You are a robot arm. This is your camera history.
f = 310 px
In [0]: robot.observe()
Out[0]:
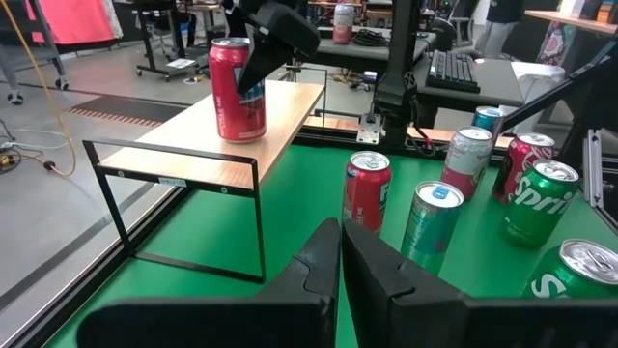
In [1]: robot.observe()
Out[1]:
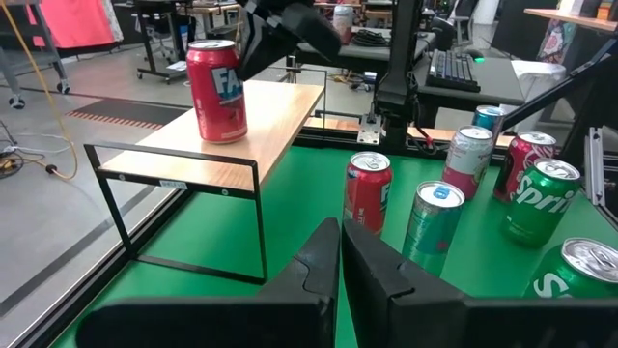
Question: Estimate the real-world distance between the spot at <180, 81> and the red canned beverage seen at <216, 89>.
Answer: roughly 170.8 inches

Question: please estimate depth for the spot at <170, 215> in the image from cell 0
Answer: roughly 20.3 inches

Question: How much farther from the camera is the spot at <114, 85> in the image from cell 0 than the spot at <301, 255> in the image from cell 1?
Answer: 150.0 inches

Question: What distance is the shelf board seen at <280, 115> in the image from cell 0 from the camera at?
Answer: roughly 19.8 inches

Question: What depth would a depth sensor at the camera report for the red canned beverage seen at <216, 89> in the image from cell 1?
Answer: roughly 14.6 inches

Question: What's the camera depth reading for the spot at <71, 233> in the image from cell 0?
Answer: roughly 66.3 inches

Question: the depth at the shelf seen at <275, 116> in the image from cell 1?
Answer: roughly 19.9 inches

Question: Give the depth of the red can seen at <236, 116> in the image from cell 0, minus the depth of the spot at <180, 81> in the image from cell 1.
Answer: -150.2 inches

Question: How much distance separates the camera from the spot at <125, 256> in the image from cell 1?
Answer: roughly 16.9 inches

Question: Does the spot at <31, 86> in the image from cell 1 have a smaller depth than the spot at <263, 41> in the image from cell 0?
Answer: no

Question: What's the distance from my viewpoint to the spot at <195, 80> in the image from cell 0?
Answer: roughly 162.4 inches

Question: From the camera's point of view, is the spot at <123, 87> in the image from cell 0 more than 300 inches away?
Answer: no

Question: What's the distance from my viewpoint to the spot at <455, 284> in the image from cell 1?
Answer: roughly 16.2 inches

